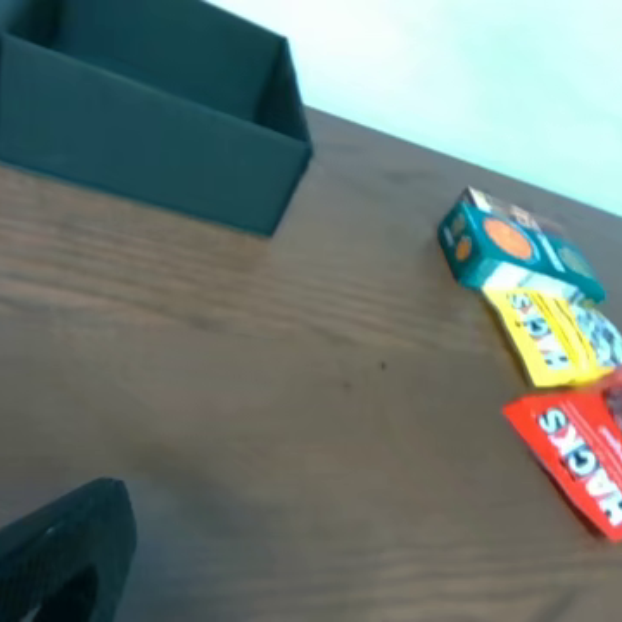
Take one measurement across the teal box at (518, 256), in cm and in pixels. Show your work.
Physical size ~ 18.0 cm
Edge pixels: (440, 224), (604, 293)
Size in pixels = sqrt((604 - 440)**2 + (293 - 224)**2) = 178 px
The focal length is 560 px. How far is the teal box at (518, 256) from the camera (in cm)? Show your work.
Distance from the camera = focal length * physical size / size in pixels = 560 * 18.0 / 178 = 56.6 cm
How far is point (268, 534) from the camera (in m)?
0.26
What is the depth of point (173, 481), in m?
0.26
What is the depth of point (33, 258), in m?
0.30
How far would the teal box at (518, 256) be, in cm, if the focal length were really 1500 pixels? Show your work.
Distance from the camera = focal length * physical size / size in pixels = 1500 * 18.0 / 178 = 151.7 cm
